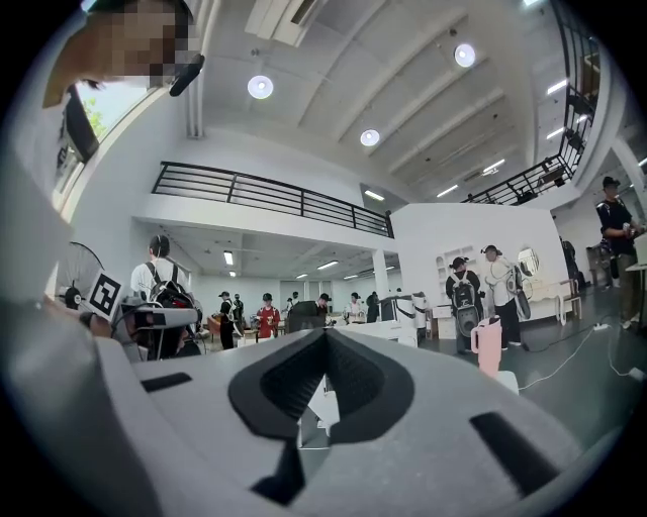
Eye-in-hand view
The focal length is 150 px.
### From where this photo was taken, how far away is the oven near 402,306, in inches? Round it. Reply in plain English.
The camera is separated from the oven near 402,306 by 115in.

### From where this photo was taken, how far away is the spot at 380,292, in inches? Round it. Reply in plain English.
The camera is separated from the spot at 380,292 by 150in.

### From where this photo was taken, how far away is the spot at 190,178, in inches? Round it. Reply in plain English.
The camera is separated from the spot at 190,178 by 91in.

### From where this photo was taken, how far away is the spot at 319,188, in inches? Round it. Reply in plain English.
The camera is separated from the spot at 319,188 by 157in.

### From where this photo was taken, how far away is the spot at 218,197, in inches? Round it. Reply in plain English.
The camera is separated from the spot at 218,197 by 101in.

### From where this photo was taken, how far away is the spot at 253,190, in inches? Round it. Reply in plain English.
The camera is separated from the spot at 253,190 by 117in.

